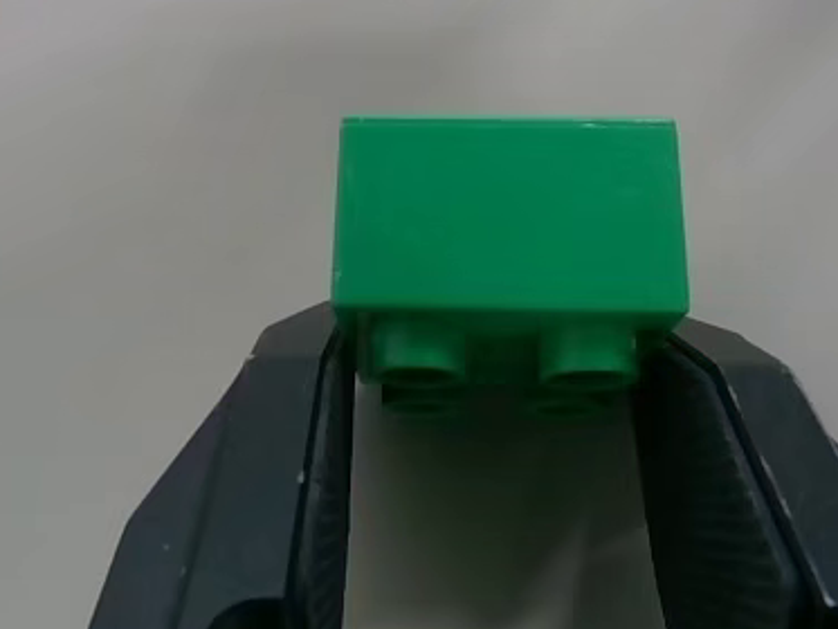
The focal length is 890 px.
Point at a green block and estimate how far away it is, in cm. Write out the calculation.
Pixel: (515, 216)
Edge pixels: (333, 253), (686, 253)
Span in the image = 686 - 333 = 353 px
Real span ≈ 3.3 cm
Distance from the camera = focal length × real span / span in the image = 890 × 3.3 / 353 = 8.3 cm
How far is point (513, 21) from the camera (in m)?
0.13
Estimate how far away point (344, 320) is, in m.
0.09
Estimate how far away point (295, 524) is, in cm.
6.4
